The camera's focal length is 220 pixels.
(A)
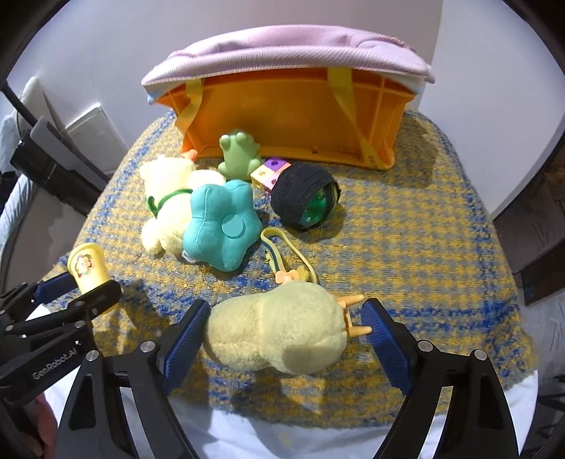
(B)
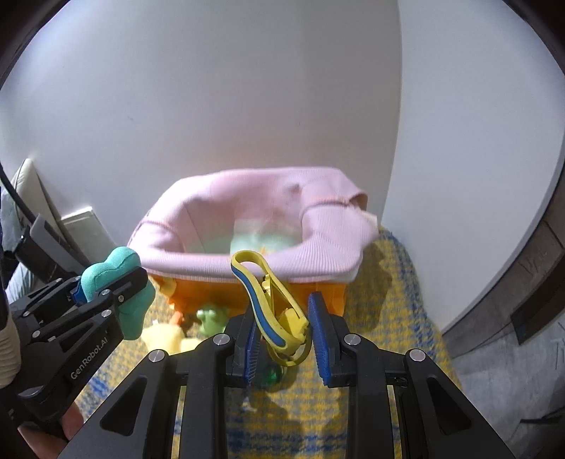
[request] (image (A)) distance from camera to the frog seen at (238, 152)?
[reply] Around 208mm.
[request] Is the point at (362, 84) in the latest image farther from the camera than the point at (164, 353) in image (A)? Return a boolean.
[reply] True
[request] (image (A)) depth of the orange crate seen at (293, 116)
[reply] Around 197mm.
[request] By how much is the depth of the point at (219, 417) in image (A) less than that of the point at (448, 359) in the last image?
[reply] 77mm.
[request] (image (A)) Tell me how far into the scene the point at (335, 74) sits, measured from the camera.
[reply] Around 130mm.
